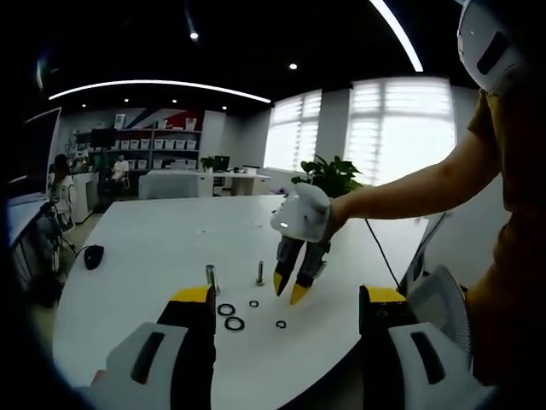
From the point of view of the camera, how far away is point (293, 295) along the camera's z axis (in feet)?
0.925

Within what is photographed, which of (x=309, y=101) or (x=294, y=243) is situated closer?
(x=294, y=243)

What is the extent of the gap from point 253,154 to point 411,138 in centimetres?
402.3

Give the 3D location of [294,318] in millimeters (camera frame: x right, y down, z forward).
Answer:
(24, 205, 298)

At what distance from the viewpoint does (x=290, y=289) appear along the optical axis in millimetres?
387

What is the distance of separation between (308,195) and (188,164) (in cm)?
505.6

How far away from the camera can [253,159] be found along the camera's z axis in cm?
489.5

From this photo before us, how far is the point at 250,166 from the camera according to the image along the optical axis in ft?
15.337

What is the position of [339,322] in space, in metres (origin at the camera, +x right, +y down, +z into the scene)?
(0.113, 0.220, 0.291)

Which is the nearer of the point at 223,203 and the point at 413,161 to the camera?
the point at 223,203

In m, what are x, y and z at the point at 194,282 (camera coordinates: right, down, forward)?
(-0.195, 0.162, 0.348)

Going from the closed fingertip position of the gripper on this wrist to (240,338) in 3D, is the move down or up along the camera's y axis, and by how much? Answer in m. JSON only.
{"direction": "down", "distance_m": 0.150}

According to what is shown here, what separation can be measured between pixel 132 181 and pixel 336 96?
491.1cm

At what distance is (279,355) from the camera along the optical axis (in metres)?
0.211

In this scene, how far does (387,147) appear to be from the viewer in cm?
211.6

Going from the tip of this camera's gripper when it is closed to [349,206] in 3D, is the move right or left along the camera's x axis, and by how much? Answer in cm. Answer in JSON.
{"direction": "right", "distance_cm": 11.0}

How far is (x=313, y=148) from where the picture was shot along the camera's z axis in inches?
130.04

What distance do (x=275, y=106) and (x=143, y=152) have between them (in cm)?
367.4

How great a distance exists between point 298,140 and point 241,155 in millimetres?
2468

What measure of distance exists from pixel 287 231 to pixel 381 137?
103.43 inches

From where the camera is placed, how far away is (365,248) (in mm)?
676

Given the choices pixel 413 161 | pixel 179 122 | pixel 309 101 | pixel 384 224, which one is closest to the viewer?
pixel 384 224

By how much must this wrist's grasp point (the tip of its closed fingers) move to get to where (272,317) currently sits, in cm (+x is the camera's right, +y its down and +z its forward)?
(-2.1, 14.2, 17.9)

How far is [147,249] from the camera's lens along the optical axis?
1.364 feet

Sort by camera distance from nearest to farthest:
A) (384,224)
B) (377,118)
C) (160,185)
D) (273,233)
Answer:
(273,233)
(160,185)
(384,224)
(377,118)

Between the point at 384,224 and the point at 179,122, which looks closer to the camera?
the point at 384,224

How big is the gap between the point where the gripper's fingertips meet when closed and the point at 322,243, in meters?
0.167
